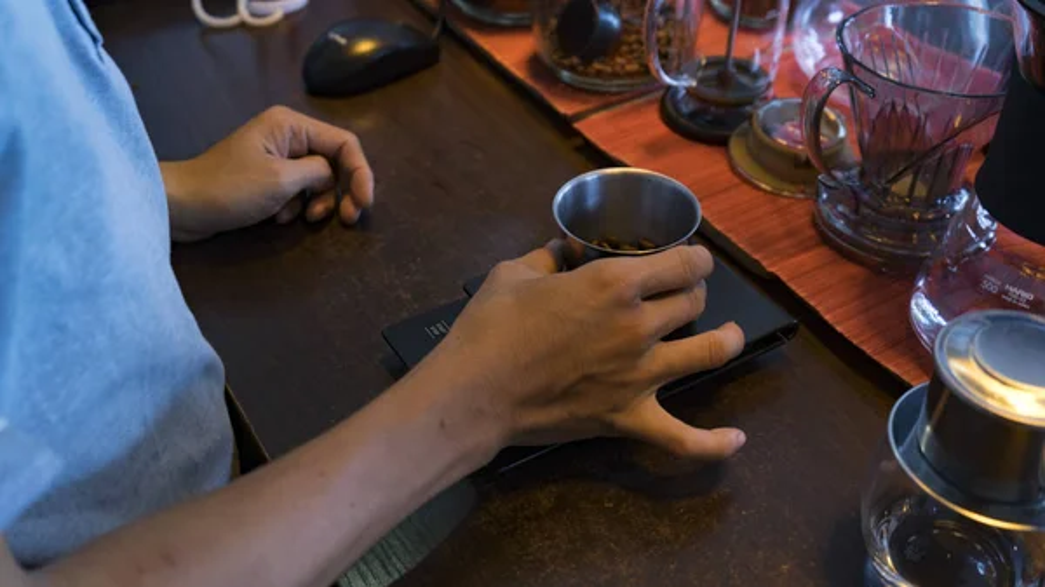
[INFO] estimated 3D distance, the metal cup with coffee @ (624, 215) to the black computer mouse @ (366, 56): 28.0 centimeters.
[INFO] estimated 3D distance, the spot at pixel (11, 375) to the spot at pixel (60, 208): 7.5 centimeters.
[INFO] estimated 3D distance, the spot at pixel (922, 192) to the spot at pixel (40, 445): 49.5 centimeters.
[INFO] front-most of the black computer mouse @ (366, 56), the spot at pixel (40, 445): The spot at pixel (40, 445).
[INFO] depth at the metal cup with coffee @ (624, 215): 81.0 centimeters.
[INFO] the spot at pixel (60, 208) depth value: 65.1 centimeters.
